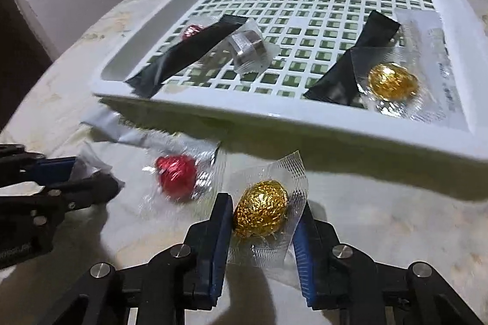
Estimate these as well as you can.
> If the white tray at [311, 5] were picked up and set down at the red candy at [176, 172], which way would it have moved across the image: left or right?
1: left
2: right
1: left
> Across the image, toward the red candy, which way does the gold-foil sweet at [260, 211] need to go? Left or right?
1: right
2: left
2: left
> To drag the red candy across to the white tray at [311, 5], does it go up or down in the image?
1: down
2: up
2: up
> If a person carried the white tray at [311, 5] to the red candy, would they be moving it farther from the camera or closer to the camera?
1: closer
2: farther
1: closer
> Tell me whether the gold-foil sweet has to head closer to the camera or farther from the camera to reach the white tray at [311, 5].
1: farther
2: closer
1: farther
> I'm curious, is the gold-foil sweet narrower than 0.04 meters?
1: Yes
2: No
1: Yes
